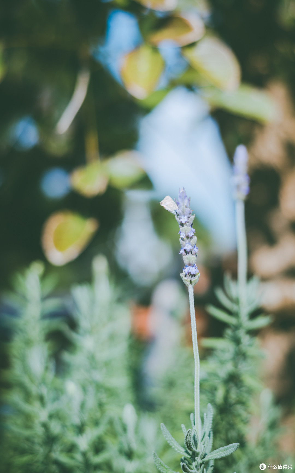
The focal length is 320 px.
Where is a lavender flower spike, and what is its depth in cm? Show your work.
Location: (184, 234)
Endpoints: (180, 189), (193, 285)
Apparent size = √((193 − 180)² + (285 − 189)²) = 97 px
Actual size ≈ 4.7 cm
Depth = focal length × actual size ÷ apparent size = 320 × 4.7 ÷ 97 = 15.5 cm
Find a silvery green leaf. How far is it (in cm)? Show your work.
Location: (222, 452)
Endpoints: (202, 460), (239, 444)
Apparent size = √((239 − 202)² + (460 − 444)²) = 40 px
Actual size ≈ 2.0 cm
Depth = focal length × actual size ÷ apparent size = 320 × 2.0 ÷ 40 = 16.0 cm
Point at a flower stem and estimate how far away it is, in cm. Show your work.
Location: (195, 359)
Endpoints: (189, 284), (199, 437)
Apparent size = √((199 − 189)² + (437 − 284)²) = 153 px
Actual size ≈ 6.9 cm
Depth = focal length × actual size ÷ apparent size = 320 × 6.9 ÷ 153 = 14.4 cm
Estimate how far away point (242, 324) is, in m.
0.243
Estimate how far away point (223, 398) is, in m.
0.244
